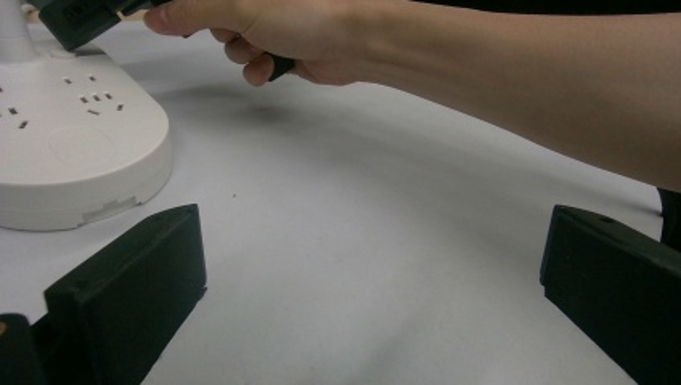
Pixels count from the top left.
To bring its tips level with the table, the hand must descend three inches.
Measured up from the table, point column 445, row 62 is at four inches.
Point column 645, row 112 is four inches above the table.
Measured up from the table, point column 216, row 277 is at zero inches.
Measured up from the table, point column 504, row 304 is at zero inches.
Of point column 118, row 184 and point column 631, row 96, point column 631, row 96 is higher.
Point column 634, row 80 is five inches above the table.
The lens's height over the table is six inches.
